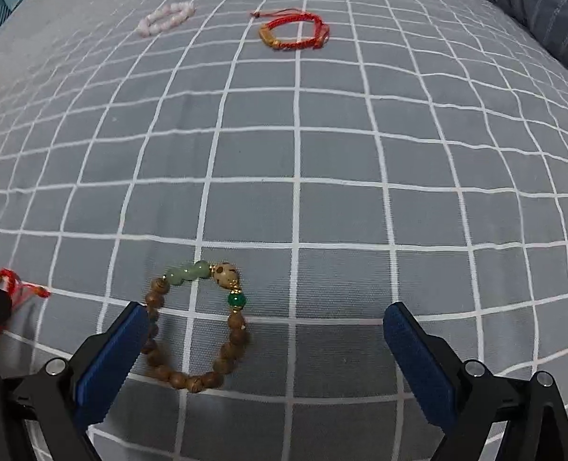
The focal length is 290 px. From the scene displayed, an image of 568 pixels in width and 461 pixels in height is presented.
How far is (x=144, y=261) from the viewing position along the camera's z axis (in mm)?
140

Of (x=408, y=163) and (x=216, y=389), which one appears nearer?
(x=216, y=389)

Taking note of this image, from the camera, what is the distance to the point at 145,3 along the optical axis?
11.63 inches

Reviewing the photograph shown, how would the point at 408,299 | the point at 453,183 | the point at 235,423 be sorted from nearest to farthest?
the point at 235,423 < the point at 408,299 < the point at 453,183

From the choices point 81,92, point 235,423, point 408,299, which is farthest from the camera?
point 81,92

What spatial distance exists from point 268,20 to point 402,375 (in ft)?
0.995

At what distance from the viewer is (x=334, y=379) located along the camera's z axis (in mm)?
115

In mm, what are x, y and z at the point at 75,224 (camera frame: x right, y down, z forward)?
(-130, -3, 149)

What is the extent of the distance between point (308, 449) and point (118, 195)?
0.171 meters

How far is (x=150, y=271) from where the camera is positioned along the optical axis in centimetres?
13.8

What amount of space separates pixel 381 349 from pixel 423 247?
0.057 m

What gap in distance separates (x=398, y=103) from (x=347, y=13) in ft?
0.493

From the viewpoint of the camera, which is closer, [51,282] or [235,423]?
[235,423]

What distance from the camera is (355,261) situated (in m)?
0.139

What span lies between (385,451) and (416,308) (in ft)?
0.232

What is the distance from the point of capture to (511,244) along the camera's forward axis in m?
0.137

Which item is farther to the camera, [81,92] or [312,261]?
[81,92]

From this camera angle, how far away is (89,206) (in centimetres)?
15.4

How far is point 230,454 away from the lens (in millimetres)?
100

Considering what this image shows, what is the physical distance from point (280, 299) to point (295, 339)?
2.0 centimetres

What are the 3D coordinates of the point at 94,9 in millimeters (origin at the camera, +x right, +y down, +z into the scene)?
(-337, -401, 325)

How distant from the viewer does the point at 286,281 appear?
136mm

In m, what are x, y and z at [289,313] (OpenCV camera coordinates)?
(0.003, 0.038, 0.130)
